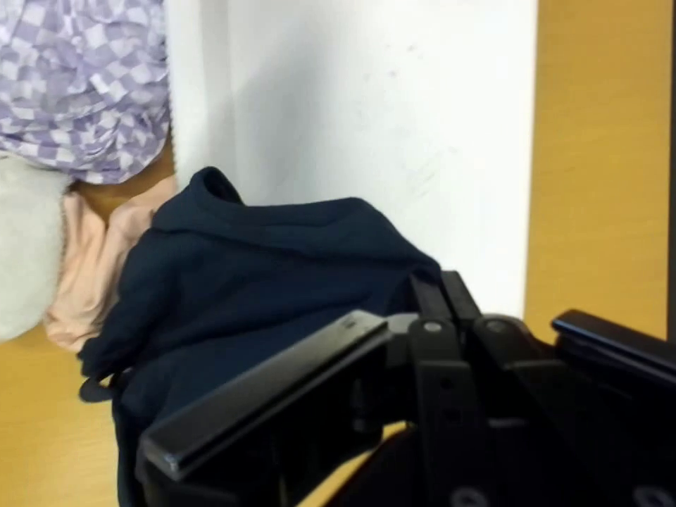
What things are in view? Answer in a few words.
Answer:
Gripper, several cloths, white container, wooden surface
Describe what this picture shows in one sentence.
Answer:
A black robot gripper is over a dark navy cloth that lies partly across a white container on a wooden surface, with more crumpled fabrics to the left.
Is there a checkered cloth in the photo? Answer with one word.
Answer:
Yes
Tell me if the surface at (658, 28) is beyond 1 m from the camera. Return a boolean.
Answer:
False
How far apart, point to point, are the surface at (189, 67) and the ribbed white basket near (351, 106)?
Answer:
0.111 m
